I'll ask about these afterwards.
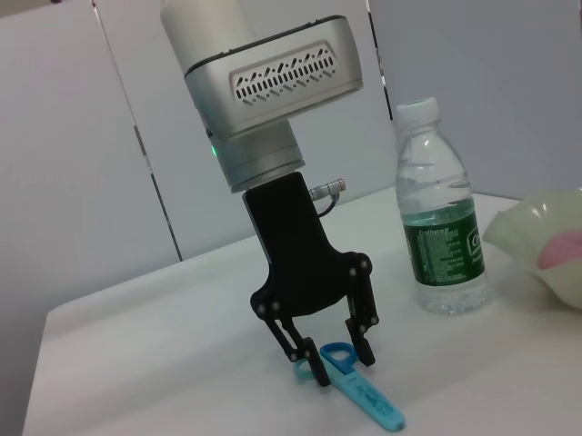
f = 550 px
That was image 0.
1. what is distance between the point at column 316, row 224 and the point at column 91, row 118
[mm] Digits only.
533
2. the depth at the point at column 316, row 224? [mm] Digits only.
363
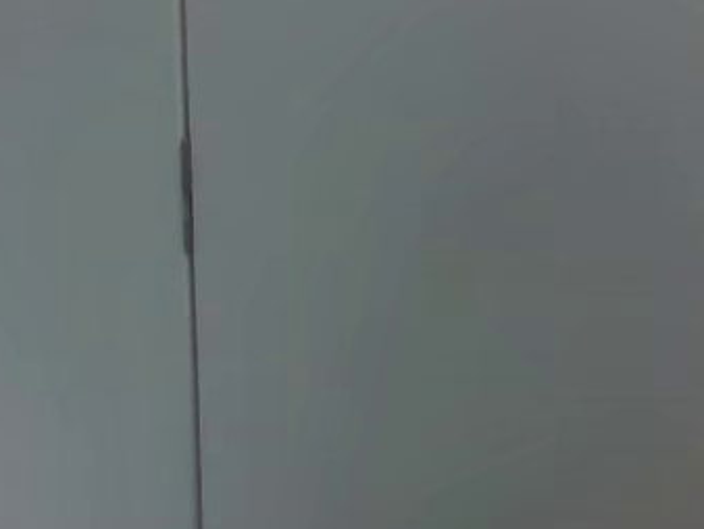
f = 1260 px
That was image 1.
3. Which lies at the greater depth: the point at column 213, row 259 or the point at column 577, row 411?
point at column 213, row 259
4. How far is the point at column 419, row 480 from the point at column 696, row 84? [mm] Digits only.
172
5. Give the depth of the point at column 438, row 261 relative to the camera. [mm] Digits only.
432
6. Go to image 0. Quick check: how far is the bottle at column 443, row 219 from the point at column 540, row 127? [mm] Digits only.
272
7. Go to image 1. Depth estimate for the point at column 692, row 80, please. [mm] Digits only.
365
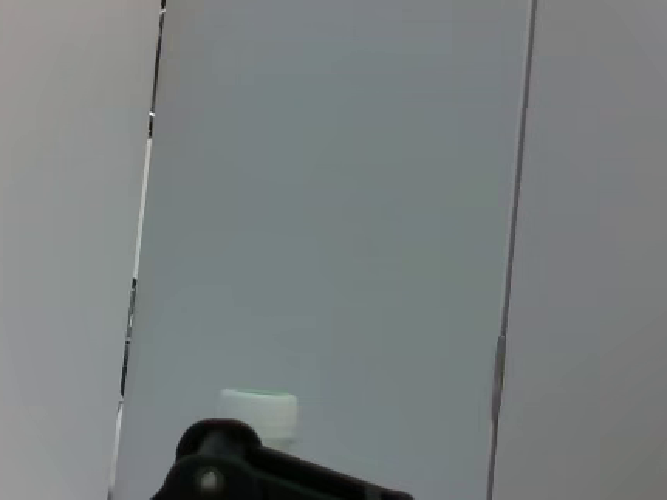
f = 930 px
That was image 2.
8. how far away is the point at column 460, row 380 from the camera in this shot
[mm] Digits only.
583
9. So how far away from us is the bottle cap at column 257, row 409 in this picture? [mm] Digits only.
364
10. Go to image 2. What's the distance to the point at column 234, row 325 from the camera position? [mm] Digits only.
740
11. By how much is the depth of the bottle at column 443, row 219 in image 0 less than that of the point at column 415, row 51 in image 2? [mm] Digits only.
207
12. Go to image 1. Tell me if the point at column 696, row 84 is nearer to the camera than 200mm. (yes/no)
no
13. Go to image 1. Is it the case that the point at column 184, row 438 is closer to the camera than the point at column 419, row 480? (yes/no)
no
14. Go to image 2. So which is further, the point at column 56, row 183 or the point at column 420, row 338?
point at column 56, row 183
